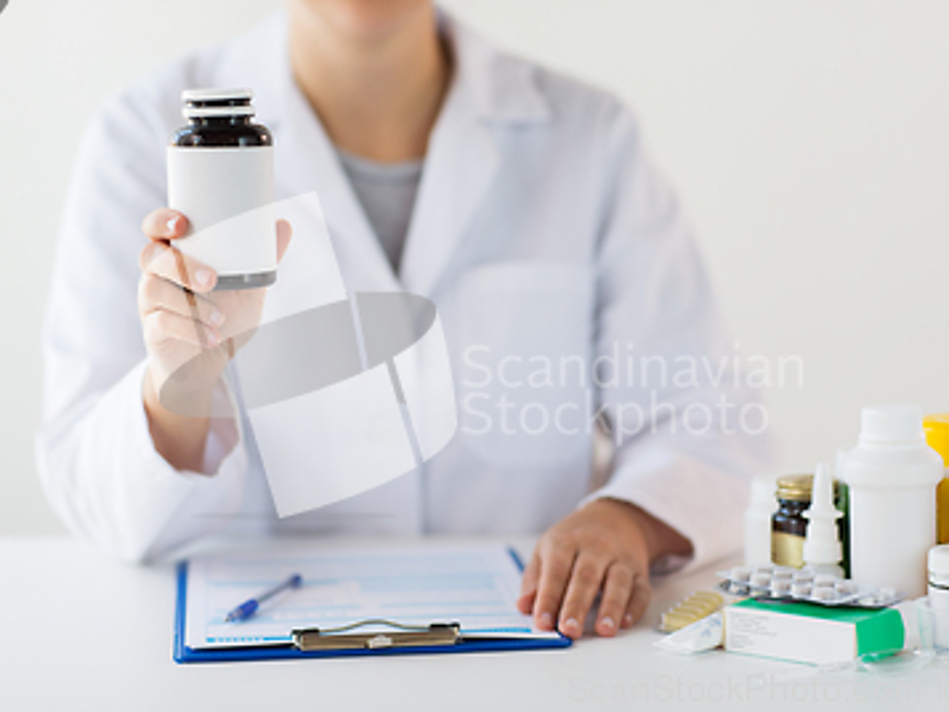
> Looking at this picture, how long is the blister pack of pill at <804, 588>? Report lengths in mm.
103 millimetres
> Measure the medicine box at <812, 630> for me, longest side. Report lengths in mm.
99 millimetres
